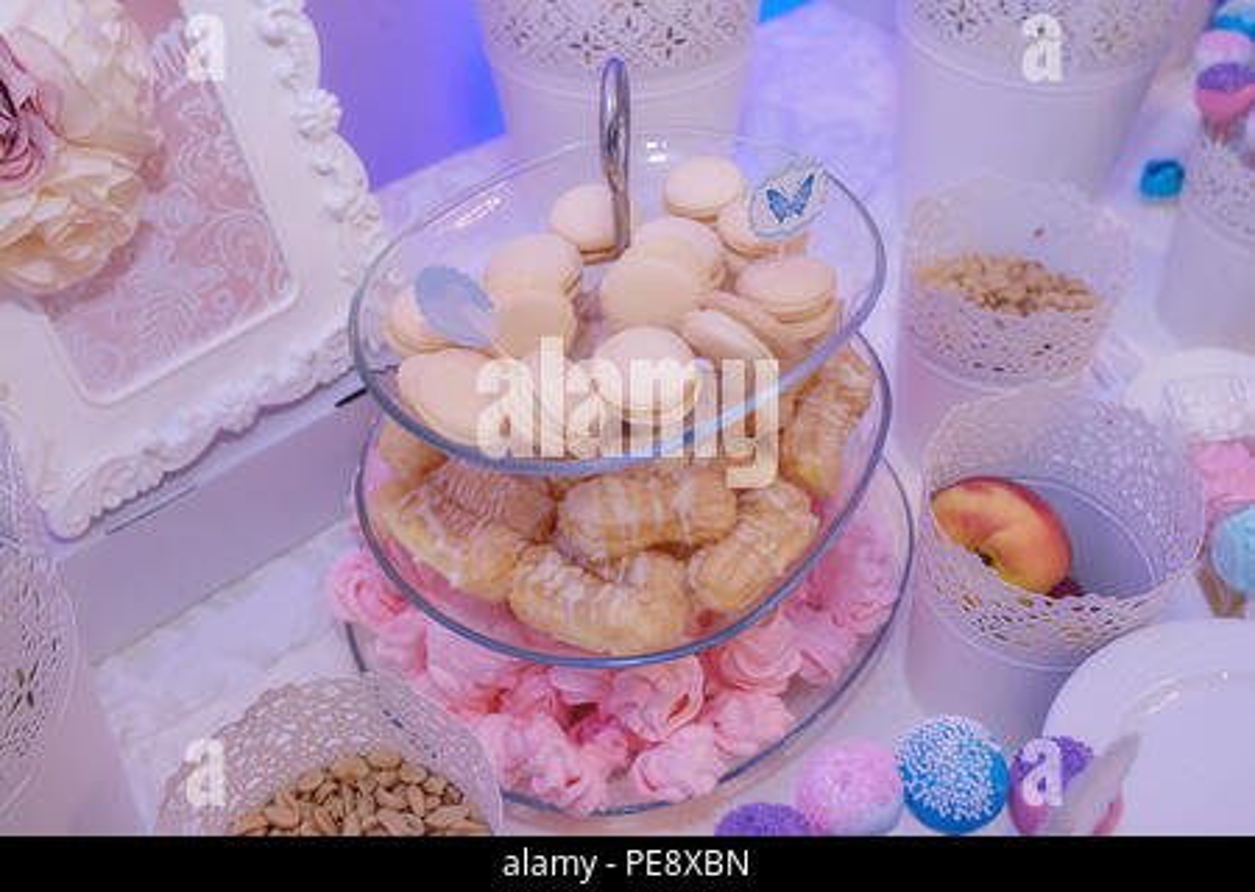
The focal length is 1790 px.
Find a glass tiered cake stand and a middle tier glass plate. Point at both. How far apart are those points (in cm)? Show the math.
Glass tiered cake stand: at (835, 511), depth ≈ 69.2 cm
Middle tier glass plate: at (695, 642), depth ≈ 66.1 cm
Difference across the image ≈ 7.3 cm
Depth difference = 69.2 - 66.1 = 3.1 cm
Total distance = √(difference across the image² + depth difference²) = √(7.3² + 3.1²) = 7.9 cm
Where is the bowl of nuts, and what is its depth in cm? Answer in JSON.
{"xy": [338, 767], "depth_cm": 65.6}
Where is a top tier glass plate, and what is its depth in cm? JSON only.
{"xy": [528, 210], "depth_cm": 73.6}
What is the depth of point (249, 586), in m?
0.796
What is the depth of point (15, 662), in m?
0.578
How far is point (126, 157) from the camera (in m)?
0.679
